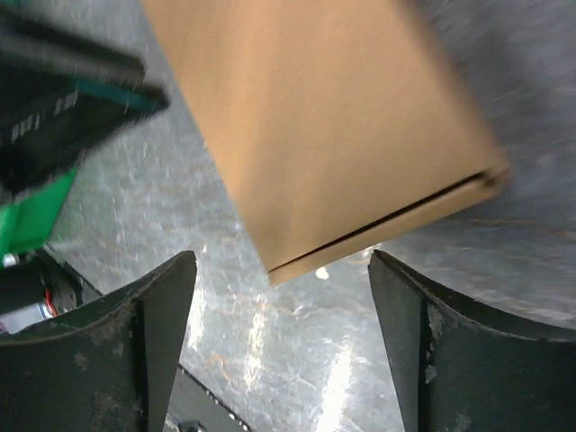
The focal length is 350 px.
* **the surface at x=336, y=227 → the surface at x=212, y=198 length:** 5.3 inches.
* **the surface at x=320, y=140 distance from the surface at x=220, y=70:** 2.1 inches.
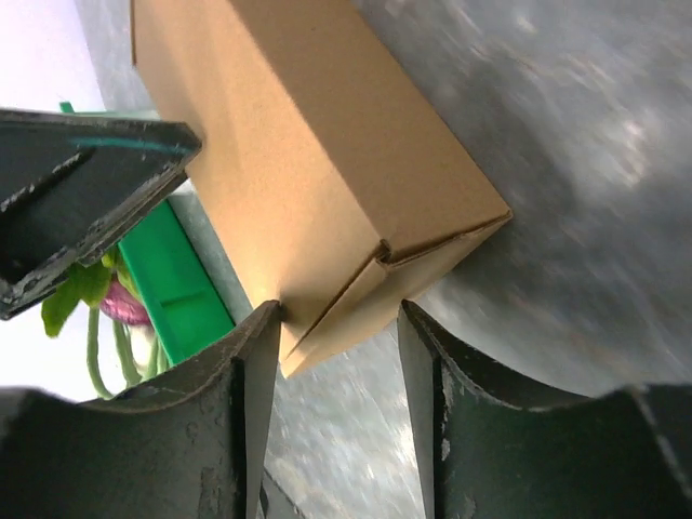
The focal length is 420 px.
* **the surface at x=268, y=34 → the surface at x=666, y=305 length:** 5.0 inches.
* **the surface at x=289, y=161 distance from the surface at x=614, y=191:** 3.3 inches.
